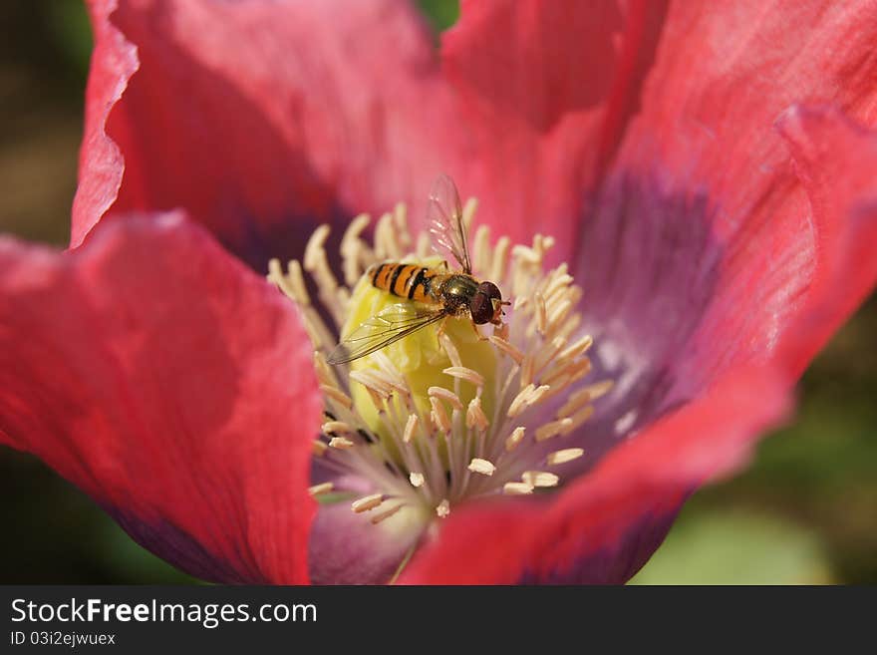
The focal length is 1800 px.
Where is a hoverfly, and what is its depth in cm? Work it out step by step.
Location: (427, 285)
Edges: (345, 363), (464, 227)
Size in pixels = sqrt((464 - 345)**2 + (363 - 227)**2) = 181 px
Real size ~ 1.4 cm
Distance from the camera = focal length * real size / size in pixels = 1800 * 1.4 / 181 = 13.9 cm
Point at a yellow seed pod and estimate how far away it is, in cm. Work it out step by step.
Location: (420, 354)
Edges: (348, 316), (493, 394)
Size in pixels = sqrt((493 - 348)**2 + (394 - 316)**2) = 165 px
Real size ~ 1.2 cm
Distance from the camera = focal length * real size / size in pixels = 1800 * 1.2 / 165 = 13.1 cm
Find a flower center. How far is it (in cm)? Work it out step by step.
Location: (444, 375)
Edges: (268, 276), (582, 450)
Size in pixels = sqrt((582 - 268)**2 + (450 - 276)**2) = 359 px
Real size ~ 2.8 cm
Distance from the camera = focal length * real size / size in pixels = 1800 * 2.8 / 359 = 14.0 cm
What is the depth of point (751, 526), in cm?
18.2
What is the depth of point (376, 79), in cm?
15.6
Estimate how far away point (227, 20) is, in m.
0.15
